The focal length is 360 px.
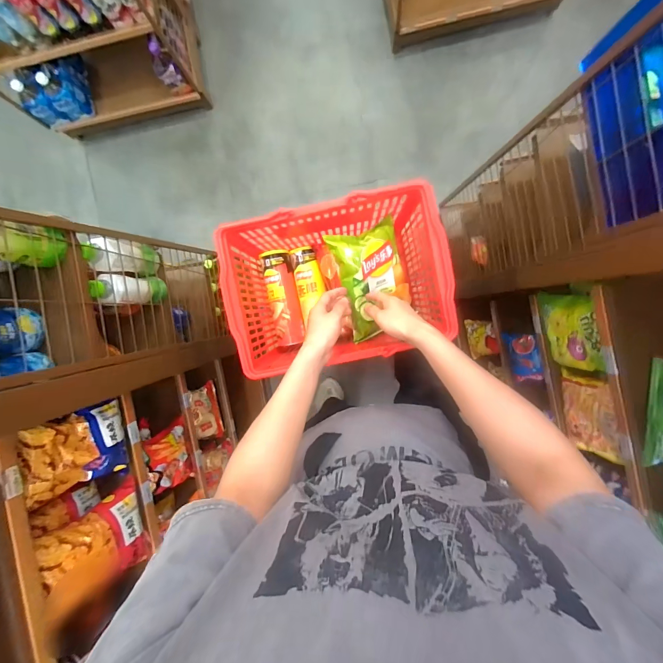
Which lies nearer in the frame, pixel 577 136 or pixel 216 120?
pixel 577 136

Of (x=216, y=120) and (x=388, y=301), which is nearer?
(x=388, y=301)

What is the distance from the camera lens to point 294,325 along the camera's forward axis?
0.82 m

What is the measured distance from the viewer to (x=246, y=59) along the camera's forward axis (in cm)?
158.5

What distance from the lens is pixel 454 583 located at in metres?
0.26

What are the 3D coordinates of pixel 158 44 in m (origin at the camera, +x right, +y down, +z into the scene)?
(-0.624, -1.036, 1.286)

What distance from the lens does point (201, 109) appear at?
158.8 cm

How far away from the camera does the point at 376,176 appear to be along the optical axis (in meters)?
1.51

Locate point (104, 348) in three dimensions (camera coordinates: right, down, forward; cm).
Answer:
(-38.2, 2.8, 60.1)

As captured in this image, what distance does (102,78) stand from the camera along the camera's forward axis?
1.49 metres

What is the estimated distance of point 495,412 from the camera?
441 millimetres

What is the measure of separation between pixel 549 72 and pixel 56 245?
1594 mm

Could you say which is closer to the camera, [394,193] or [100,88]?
[394,193]

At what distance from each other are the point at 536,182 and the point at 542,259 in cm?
14.6

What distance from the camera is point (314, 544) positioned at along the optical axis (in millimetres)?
304

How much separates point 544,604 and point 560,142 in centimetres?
63.8

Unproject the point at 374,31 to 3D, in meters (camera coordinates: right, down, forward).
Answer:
(0.188, -1.311, 1.558)

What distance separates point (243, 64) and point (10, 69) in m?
0.87

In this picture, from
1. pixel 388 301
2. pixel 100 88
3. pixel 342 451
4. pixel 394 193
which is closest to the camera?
pixel 342 451

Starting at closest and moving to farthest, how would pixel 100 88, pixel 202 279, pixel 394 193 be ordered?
pixel 394 193 → pixel 202 279 → pixel 100 88

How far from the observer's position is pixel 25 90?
53.98 inches

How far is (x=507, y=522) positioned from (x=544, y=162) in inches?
23.94

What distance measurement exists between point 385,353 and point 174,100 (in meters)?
1.55
